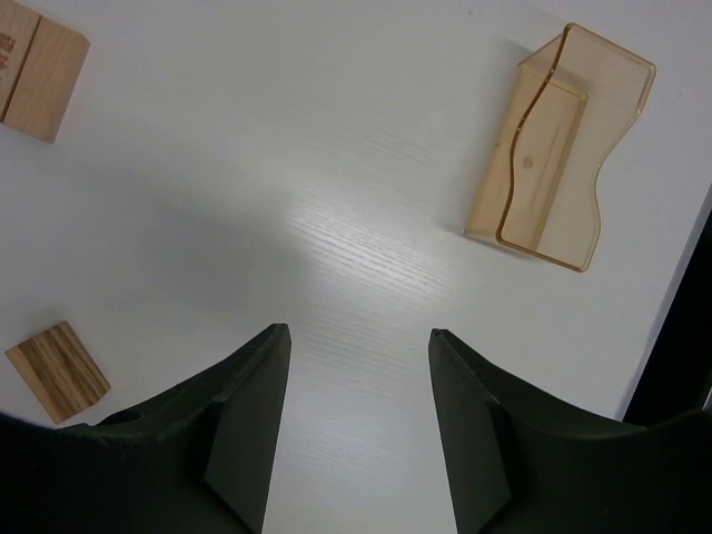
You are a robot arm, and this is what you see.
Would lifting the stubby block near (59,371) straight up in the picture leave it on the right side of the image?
no
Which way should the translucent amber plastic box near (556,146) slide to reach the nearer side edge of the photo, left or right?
right
